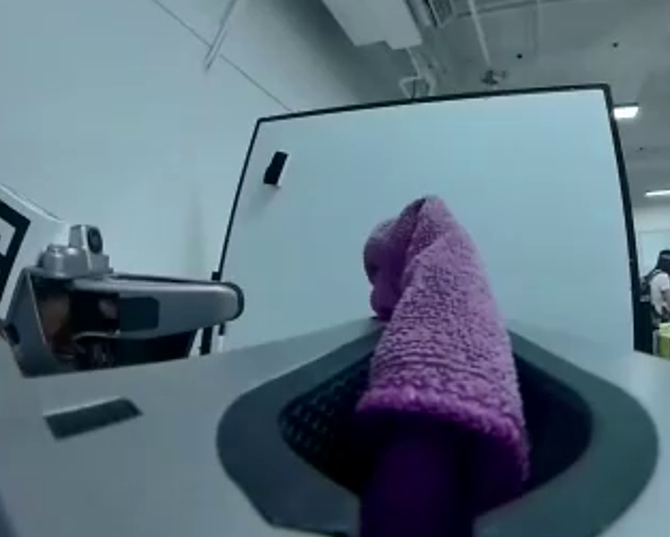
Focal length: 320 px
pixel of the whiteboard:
column 523, row 191
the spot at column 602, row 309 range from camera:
56.2 cm
